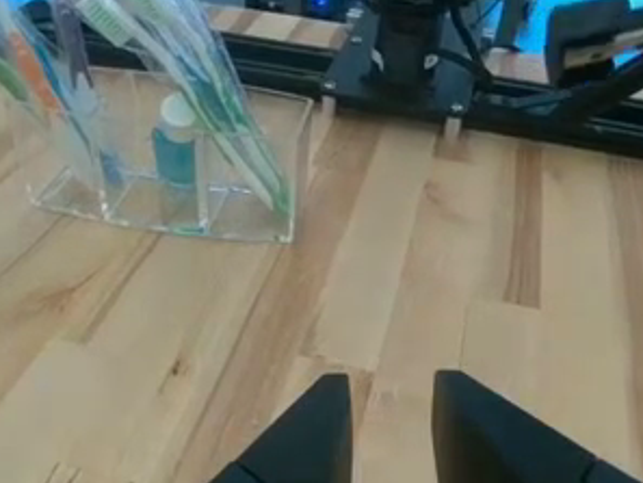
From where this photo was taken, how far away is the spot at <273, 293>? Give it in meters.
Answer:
0.422 m
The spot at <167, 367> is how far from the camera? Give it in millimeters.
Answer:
371 mm
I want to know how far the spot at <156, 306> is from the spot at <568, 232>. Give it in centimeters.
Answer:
28.5 cm
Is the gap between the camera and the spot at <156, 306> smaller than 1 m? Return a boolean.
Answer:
true
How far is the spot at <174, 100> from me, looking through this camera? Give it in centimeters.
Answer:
41.4 cm
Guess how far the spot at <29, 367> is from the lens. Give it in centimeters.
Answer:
36.5 cm
